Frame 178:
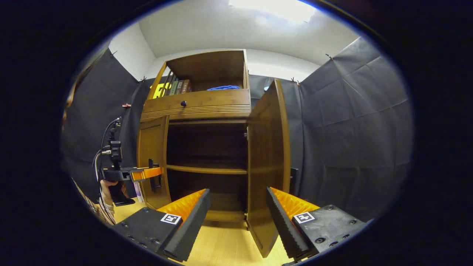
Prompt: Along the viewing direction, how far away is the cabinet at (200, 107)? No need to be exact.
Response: 47cm.

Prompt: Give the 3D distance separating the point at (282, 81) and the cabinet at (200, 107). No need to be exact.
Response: 118cm.

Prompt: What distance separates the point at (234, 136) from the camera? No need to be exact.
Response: 80cm.

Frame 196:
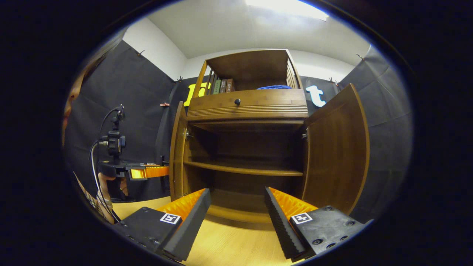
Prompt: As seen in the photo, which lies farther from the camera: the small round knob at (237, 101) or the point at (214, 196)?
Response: The point at (214, 196).

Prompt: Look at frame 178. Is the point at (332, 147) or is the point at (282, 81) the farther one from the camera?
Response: The point at (282, 81).

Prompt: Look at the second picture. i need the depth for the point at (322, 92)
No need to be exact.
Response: 93cm.

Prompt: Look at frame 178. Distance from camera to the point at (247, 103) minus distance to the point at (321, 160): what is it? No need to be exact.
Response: -33cm.

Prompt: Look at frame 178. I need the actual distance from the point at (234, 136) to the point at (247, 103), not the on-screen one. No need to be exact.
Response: 37cm.

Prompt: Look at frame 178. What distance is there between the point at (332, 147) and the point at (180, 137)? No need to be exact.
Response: 117cm.

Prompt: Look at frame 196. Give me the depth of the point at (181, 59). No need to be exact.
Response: 171cm.

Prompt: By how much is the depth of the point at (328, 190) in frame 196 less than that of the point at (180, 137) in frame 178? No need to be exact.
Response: 60cm.

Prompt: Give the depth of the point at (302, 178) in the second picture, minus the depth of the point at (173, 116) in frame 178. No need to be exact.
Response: -9cm.

